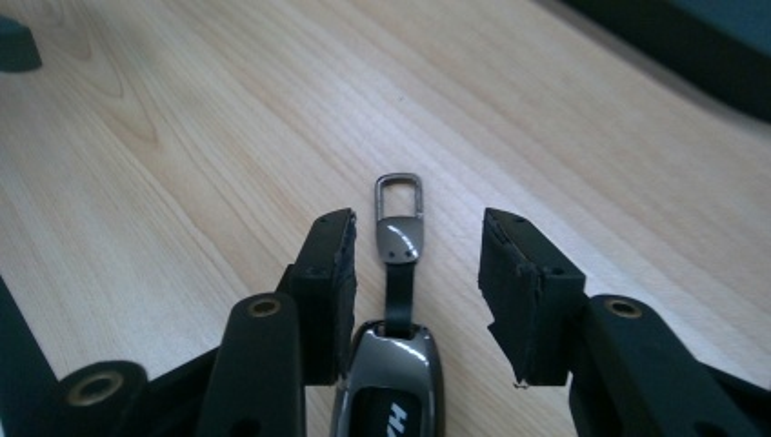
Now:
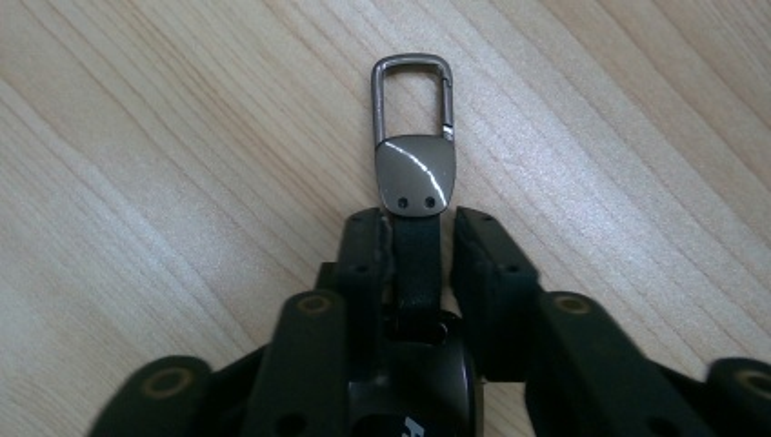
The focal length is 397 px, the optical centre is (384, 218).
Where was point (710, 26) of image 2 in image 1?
[578, 157]
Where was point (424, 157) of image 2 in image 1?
[404, 228]
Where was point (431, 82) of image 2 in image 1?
[413, 192]
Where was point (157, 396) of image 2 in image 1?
on the gripper
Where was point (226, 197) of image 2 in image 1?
[287, 260]
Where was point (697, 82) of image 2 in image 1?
[576, 188]
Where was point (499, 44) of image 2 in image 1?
[452, 170]
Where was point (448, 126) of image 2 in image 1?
[419, 212]
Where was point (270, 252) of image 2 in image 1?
hidden
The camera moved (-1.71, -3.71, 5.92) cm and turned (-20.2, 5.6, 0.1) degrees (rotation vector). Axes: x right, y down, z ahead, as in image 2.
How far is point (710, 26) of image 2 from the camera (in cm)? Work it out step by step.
In image 1: (578, 157)
Lens distortion: small
Corrected for the turn = (578, 157) rotated by (20.2, -5.6, -0.1) degrees = (552, 5)
Parallax in x = 552 - 710 = -158 px
Pixels from centre = 552 - 384 = 168 px
Depth = (focal length * move right - pixels from centre * move ahead) / parallax = (397 * (-1.71) - 168 * 5.92) / (-158) = (-678.87 - 994.56) / (-158) = -1673.43 / (-158) = 10.6 cm
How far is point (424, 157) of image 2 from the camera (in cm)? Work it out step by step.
In image 1: (404, 228)
Lens distortion: small
Corrected for the turn = (404, 228) rotated by (20.2, -5.6, -0.1) degrees = (365, 83)
Parallax in y = 83 - 157 = -74 px
Pixels from centre = 83 - 218 = -135 px
Depth = (focal length * move down - pixels from centre * move ahead) / parallax = (397 * (-3.71) - (-135) * 5.92) / (-74) = (-1472.87 - (-799.2)) / (-74) = -673.67 / (-74) = 9.1 cm
